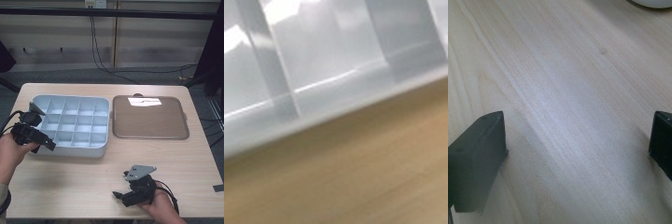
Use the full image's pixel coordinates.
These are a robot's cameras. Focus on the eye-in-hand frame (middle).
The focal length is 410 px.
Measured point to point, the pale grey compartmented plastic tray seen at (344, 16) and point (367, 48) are 20 mm apart.
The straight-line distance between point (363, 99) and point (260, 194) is 93 mm.
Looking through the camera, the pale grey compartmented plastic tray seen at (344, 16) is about 213 mm away.
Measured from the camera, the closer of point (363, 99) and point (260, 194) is point (363, 99).
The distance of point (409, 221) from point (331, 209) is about 43 mm.
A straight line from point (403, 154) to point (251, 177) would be 81 mm long.
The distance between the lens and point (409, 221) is 221 mm.
